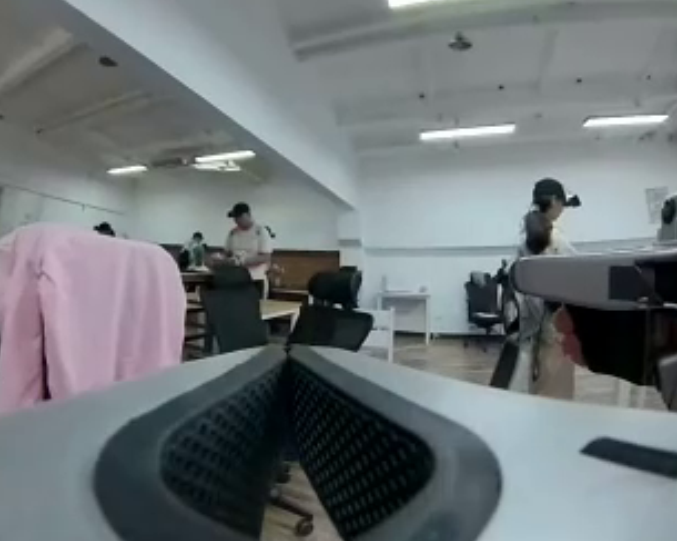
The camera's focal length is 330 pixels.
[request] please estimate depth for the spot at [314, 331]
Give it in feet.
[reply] In this image, the depth of the spot at [314, 331] is roughly 5.7 feet.
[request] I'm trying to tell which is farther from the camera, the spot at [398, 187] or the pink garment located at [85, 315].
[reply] Of the spot at [398, 187] and the pink garment located at [85, 315], the one with the larger depth is the spot at [398, 187].
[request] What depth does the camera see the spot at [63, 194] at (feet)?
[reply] Judging by eye, the spot at [63, 194] is 16.8 feet from the camera.
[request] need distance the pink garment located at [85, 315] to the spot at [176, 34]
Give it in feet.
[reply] The spot at [176, 34] lies at a distance from the pink garment located at [85, 315] of about 6.6 feet.
